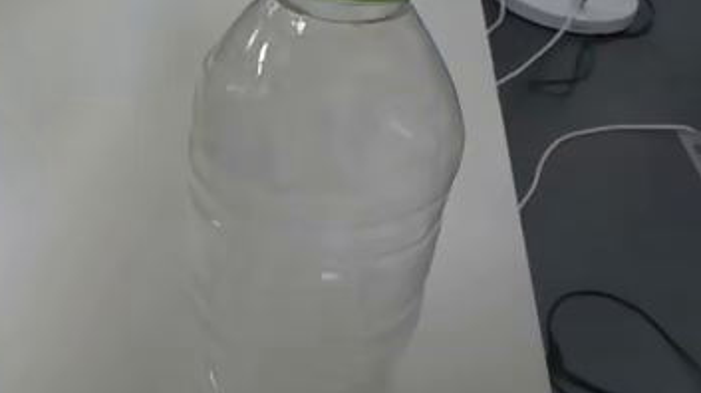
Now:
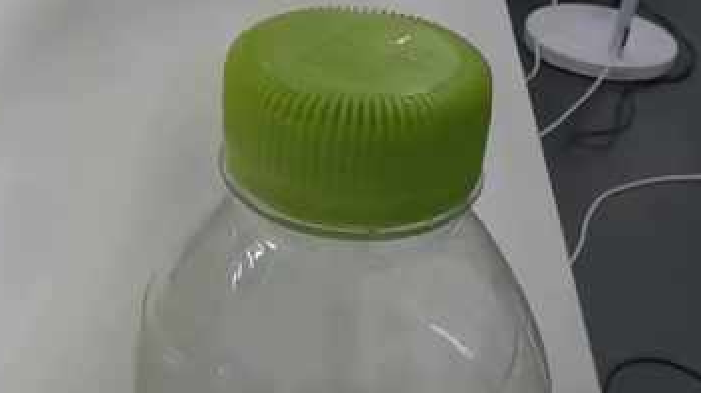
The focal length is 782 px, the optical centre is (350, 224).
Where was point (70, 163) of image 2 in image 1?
[73, 55]
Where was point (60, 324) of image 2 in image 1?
[73, 181]
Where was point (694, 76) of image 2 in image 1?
[651, 32]
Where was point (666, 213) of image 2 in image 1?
[616, 159]
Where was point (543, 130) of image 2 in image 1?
[502, 77]
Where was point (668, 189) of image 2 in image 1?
[619, 137]
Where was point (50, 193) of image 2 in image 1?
[57, 78]
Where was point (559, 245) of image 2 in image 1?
[500, 140]
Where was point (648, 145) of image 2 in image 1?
[603, 96]
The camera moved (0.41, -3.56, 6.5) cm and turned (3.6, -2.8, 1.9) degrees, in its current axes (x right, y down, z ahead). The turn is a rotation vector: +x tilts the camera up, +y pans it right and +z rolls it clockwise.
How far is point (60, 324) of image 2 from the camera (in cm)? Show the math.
Same point in image 1: (73, 181)
Lens distortion: small
With the camera's turn undone = (73, 181) rotated by (-3.6, 2.8, -1.9) degrees = (115, 239)
Shift in y = 239 - 324 = -85 px
Pixels from centre = 239 - 224 = 15 px
Depth = (focal length · move down - pixels from centre · move ahead) / shift = (782 · (-3.56) - 15 · 6.5) / (-85) = (-2783.92 - 97.5) / (-85) = -2881.42 / (-85) = 33.9 cm
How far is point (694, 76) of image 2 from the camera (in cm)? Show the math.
Same point in image 1: (651, 32)
Lens distortion: small
With the camera's turn undone = (651, 32) rotated by (-3.6, 2.8, -1.9) degrees = (685, 70)
Shift in x = 685 - 694 = -9 px, too small to triangulate
Estimated depth ≈ 222.9 cm
